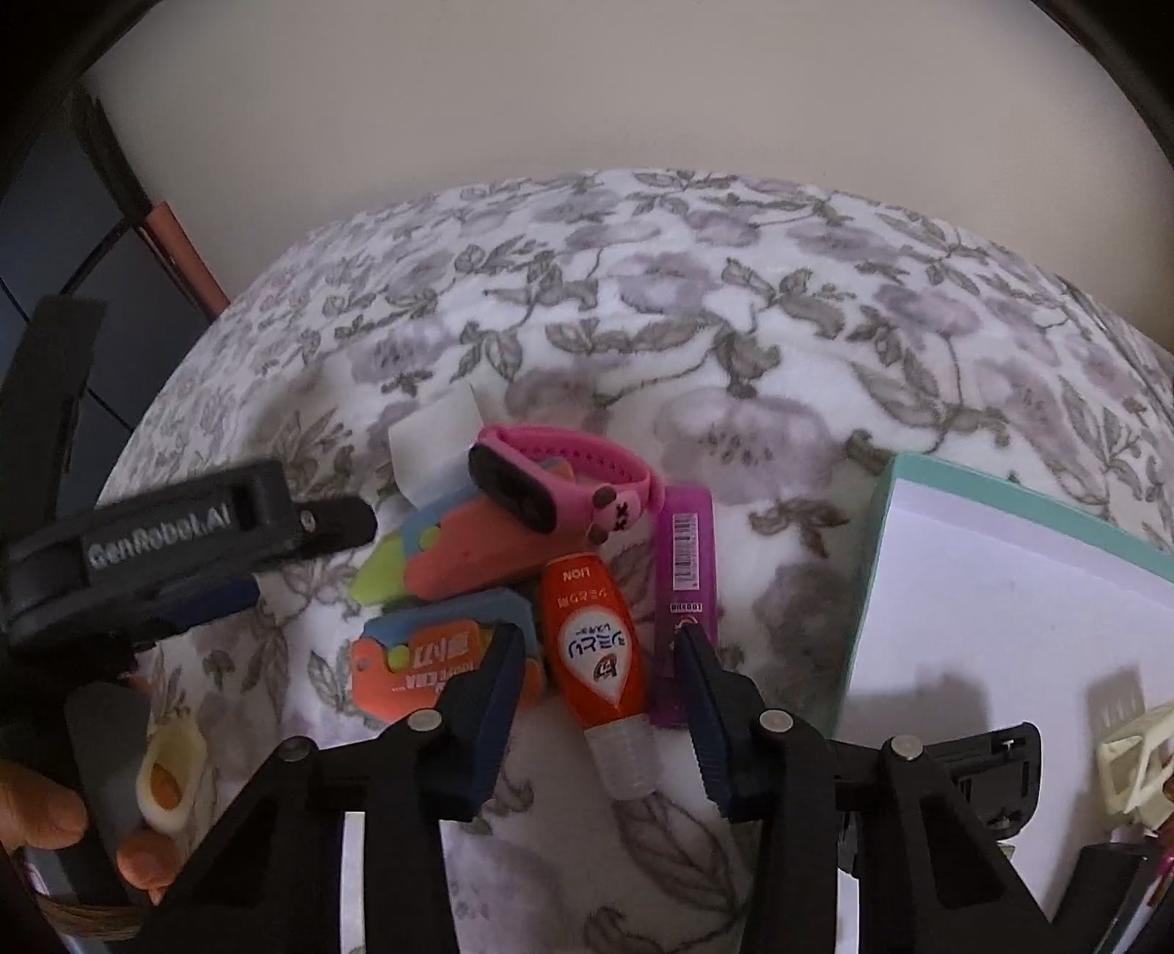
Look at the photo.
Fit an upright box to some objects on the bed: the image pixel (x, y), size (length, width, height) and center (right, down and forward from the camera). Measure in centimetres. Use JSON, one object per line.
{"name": "red glue bottle", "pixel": [593, 653], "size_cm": [7.5, 2.6, 1.9], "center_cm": [0.5, 6.0, 12.5]}

